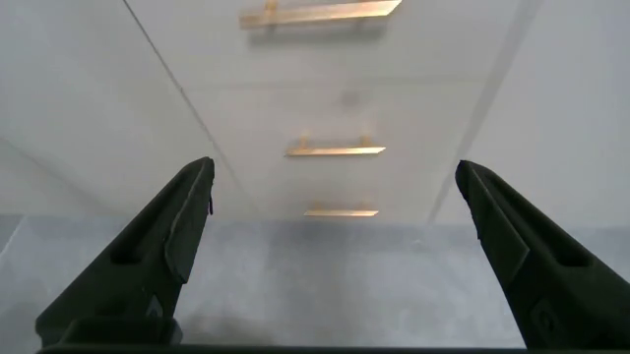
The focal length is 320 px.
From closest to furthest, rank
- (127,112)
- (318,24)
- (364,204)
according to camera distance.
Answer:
(318,24) < (127,112) < (364,204)

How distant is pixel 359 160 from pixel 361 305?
1.297 feet

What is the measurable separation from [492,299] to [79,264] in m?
1.166

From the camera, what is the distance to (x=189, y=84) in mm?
458

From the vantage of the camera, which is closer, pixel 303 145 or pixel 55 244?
pixel 303 145

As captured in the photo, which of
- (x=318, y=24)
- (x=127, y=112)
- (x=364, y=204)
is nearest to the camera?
(x=318, y=24)

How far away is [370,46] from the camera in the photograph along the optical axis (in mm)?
403

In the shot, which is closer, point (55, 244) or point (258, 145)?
point (258, 145)

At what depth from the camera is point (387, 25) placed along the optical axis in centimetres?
37.8

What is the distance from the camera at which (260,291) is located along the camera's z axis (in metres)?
0.849

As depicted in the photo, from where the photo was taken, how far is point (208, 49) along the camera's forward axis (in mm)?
408

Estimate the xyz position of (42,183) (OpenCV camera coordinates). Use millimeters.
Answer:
(-649, 17, 770)

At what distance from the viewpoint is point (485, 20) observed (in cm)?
37.0

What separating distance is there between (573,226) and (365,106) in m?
0.732

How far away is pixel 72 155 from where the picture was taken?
0.649 metres

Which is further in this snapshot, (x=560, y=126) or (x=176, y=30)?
(x=560, y=126)

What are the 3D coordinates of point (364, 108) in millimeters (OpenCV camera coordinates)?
(82, -106, 500)

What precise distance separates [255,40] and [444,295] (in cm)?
71.5

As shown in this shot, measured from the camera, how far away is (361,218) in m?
0.882

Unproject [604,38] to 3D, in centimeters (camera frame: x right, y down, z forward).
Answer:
(35.8, -16.8, 38.8)

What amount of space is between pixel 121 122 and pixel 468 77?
1.808 feet

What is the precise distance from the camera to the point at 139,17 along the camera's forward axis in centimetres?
37.2

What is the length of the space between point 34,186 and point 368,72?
2.783ft
